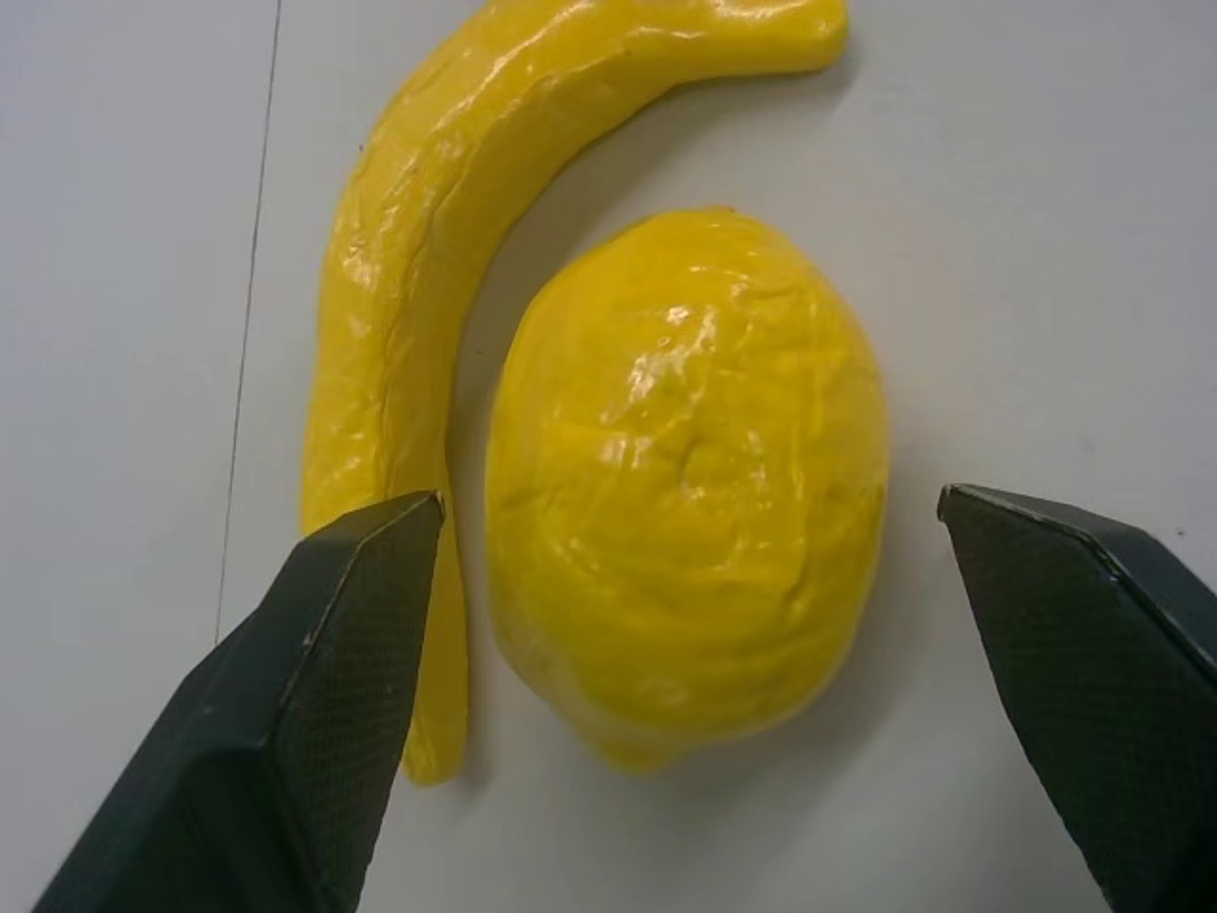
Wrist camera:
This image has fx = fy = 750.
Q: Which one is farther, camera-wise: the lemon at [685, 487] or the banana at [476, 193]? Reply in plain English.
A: The banana is more distant.
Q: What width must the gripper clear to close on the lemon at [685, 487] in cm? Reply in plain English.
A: Something like 5 centimetres.
